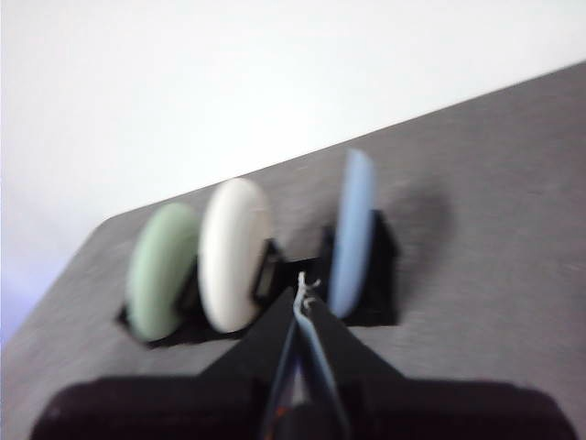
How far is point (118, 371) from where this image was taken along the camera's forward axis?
63.7 centimetres

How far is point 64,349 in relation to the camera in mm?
746

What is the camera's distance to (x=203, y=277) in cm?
44.4

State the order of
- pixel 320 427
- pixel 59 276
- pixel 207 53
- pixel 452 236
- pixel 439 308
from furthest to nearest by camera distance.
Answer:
pixel 59 276 > pixel 207 53 > pixel 452 236 > pixel 439 308 > pixel 320 427

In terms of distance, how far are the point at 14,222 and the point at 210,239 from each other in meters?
1.044

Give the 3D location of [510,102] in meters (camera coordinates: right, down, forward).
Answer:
(0.341, -0.189, 0.674)

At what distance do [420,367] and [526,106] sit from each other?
0.458 meters

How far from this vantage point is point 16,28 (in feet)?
2.572

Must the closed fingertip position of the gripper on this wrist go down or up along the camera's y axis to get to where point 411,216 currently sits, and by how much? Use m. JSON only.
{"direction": "up", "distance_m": 0.029}

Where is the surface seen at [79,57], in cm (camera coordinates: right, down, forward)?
(-43.0, -31.4, 80.6)

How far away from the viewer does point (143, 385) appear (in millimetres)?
56

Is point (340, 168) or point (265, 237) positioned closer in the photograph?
point (265, 237)

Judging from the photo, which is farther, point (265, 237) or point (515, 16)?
point (515, 16)

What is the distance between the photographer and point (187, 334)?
59.5 cm

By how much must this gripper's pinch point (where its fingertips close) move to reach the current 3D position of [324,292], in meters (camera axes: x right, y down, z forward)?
(0.030, 0.066, 0.376)

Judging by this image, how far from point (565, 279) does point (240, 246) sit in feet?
1.131

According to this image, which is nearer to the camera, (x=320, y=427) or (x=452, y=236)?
(x=320, y=427)

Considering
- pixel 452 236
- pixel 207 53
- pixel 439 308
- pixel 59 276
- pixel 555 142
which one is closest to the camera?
pixel 439 308

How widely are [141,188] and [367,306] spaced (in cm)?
74.1

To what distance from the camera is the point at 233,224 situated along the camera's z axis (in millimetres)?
472

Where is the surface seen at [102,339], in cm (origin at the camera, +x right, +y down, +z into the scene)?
(-34.3, 20.9, 71.8)

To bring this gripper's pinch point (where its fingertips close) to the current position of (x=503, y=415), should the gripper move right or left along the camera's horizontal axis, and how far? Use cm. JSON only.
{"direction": "right", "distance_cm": 2.6}

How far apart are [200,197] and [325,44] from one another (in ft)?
1.459

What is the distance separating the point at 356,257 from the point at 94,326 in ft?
1.929

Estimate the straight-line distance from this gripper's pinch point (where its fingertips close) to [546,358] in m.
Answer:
0.342

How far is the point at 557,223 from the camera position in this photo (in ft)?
1.542

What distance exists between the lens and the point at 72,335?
767mm
